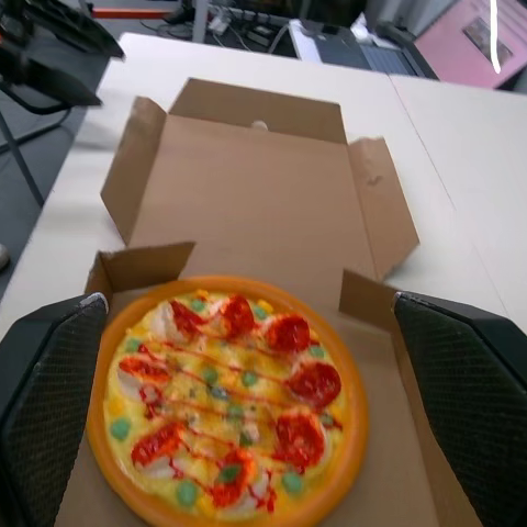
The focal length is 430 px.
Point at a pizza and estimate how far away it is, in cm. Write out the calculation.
Pixel: (226, 397)
Edges: (103, 413), (351, 396)
Size in the image = sqrt((351 - 103)**2 + (413 - 396)**2) = 249 px
Real size ~ 14.8 cm
Distance = focal length * real size / size in the image = 430 * 14.8 / 249 = 25.6 cm
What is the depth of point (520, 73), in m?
0.912
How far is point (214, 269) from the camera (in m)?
0.342
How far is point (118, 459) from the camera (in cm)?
22.4
